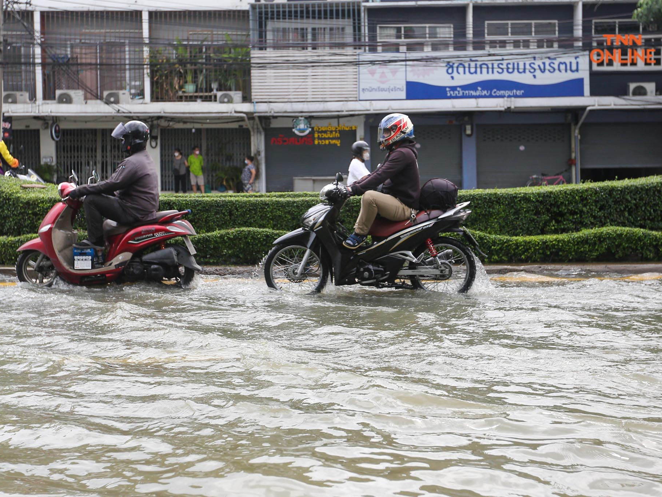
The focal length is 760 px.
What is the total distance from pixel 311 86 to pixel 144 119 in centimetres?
539

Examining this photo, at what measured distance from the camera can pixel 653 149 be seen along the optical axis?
24.8 meters

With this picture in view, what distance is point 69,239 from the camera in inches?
305

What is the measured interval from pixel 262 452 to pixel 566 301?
4.39 metres

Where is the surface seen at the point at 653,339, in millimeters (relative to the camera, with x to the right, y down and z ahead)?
(2064, 580, 4925)

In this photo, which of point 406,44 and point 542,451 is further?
point 406,44

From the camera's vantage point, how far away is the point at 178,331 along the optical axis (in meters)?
5.24

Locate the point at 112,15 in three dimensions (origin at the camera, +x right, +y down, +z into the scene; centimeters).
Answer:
(-691, -737, 2407)

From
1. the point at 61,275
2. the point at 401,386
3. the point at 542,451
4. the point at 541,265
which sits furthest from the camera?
the point at 541,265

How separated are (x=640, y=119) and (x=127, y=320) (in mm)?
22474

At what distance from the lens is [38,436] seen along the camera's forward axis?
303cm

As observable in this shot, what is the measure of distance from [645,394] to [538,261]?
19.8 feet

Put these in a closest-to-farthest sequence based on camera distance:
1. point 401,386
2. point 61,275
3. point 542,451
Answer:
point 542,451, point 401,386, point 61,275

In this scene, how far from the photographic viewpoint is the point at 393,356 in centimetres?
447

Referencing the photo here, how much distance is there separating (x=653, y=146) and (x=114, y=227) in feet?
70.7

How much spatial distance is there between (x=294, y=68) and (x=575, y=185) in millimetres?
15164

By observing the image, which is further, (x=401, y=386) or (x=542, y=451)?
(x=401, y=386)

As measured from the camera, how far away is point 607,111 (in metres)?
24.5

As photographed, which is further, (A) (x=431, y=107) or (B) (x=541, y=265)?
(A) (x=431, y=107)

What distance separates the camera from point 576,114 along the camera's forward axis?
2429 cm

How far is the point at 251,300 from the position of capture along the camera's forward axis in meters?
6.95

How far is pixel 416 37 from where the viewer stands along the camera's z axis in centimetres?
2438

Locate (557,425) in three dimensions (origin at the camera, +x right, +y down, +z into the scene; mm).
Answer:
(934, 729, 3172)
